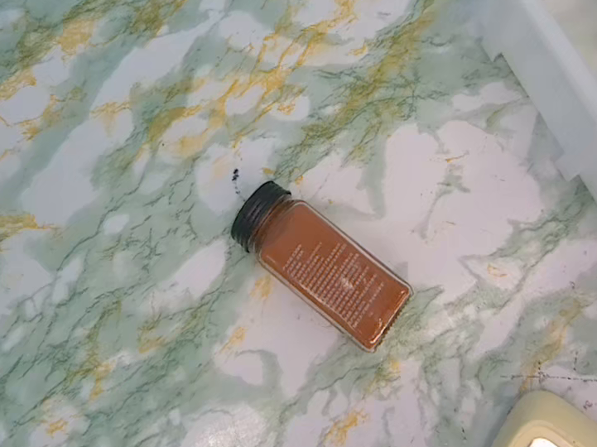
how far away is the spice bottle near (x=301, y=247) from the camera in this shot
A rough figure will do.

31 centimetres.

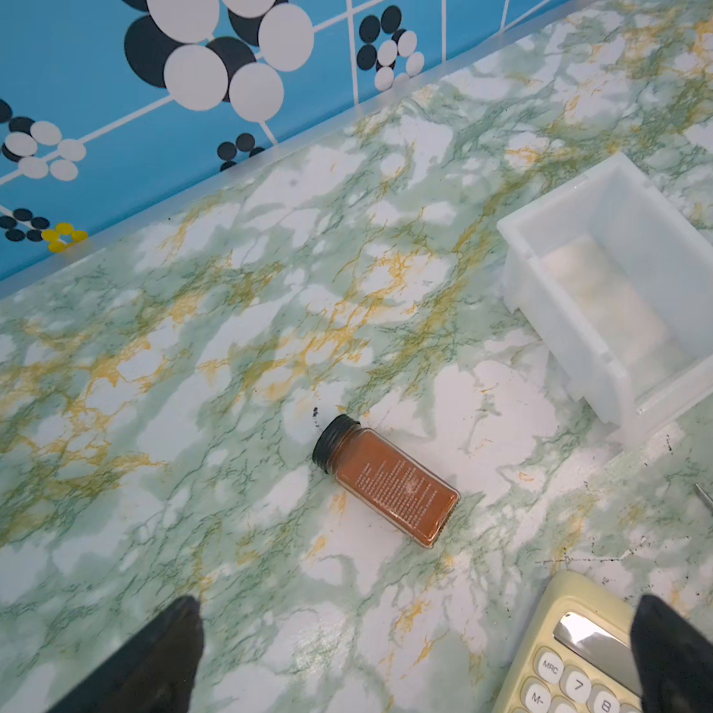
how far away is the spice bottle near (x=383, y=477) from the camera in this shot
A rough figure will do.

31 centimetres.

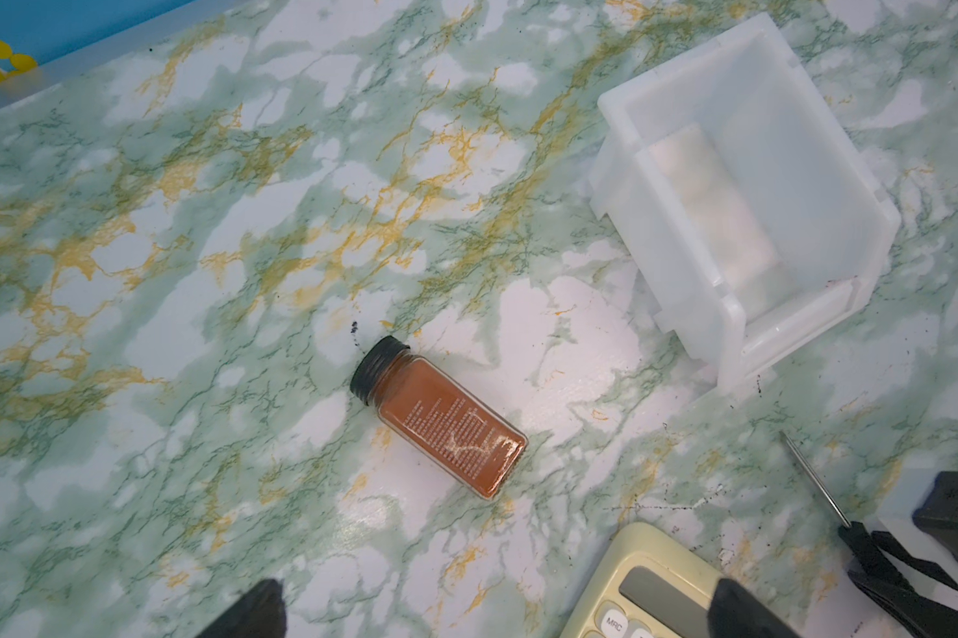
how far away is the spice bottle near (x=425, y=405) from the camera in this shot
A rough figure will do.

25 centimetres.

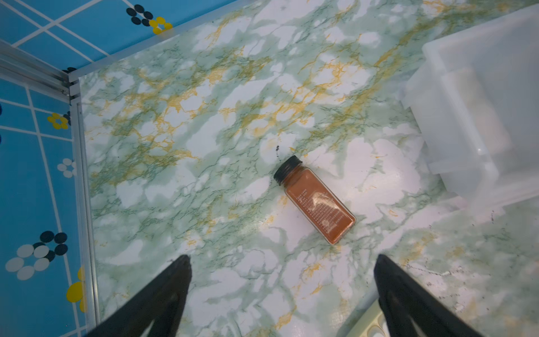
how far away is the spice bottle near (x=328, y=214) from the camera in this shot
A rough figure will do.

22 centimetres.

